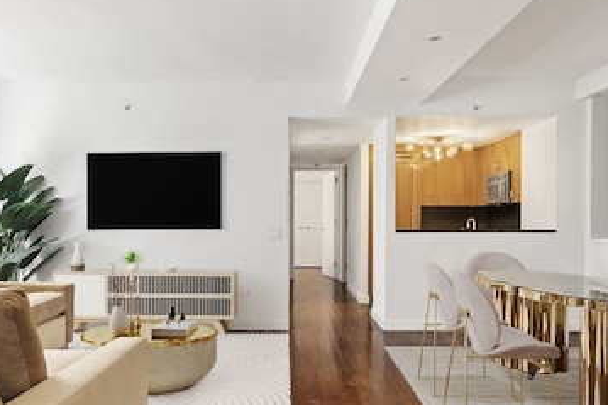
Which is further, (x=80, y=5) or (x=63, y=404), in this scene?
(x=80, y=5)

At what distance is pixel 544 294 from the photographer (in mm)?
2882

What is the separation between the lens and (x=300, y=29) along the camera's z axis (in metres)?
3.97

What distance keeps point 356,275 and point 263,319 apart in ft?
8.58

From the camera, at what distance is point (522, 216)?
6787 millimetres

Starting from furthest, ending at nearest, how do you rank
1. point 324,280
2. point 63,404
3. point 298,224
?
point 298,224, point 324,280, point 63,404

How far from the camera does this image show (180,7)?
11.6 feet

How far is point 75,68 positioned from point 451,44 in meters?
3.50

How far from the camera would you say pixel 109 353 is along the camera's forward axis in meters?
1.89

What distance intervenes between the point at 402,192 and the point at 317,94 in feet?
10.9

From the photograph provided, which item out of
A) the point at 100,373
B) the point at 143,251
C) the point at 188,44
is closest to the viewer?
the point at 100,373

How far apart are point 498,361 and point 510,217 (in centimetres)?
381

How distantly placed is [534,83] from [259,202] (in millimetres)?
3120

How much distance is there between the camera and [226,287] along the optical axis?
16.5 ft

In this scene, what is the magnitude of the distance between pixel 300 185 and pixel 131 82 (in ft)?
21.3

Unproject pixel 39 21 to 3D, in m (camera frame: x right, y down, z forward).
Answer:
(-1.96, -1.33, 3.79)

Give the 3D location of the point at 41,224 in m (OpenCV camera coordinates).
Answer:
(-2.81, 0.24, 5.37)

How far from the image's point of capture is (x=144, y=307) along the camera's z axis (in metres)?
4.99

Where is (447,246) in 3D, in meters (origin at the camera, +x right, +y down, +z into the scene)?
(1.49, 0.47, 5.36)

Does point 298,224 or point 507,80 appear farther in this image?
point 298,224

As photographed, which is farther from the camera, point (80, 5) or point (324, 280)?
point (324, 280)

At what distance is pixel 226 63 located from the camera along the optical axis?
15.7 ft

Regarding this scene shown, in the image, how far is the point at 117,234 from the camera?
5.37 meters
